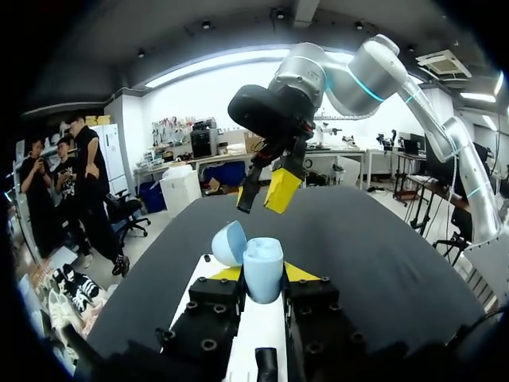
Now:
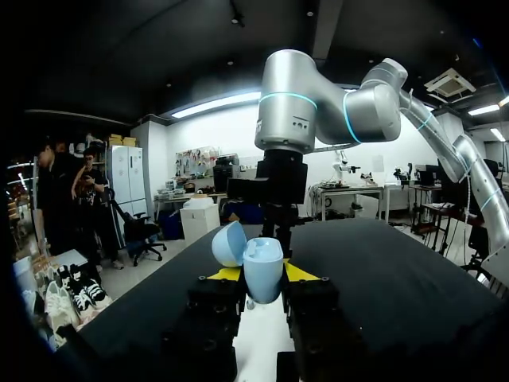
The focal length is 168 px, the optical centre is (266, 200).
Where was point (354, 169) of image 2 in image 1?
[335, 131]
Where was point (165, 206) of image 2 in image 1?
[144, 179]
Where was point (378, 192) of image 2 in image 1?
[359, 156]
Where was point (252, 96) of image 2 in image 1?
[231, 58]
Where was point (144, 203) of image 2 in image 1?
[124, 179]
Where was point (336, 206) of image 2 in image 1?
[317, 167]
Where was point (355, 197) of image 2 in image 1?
[336, 159]
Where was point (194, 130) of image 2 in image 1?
[169, 97]
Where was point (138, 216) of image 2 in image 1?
[120, 194]
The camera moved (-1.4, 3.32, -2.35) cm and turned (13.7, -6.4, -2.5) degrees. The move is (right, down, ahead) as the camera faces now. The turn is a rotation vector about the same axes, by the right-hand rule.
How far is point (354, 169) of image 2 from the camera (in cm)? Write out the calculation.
Match in image 1: (335, 131)
Lens distortion: too large to triangulate
Depth by eye ≈ 243.4 cm
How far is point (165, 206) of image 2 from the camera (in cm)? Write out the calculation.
Match in image 1: (144, 179)
Lens distortion: too large to triangulate
Depth by eye ≈ 319.7 cm
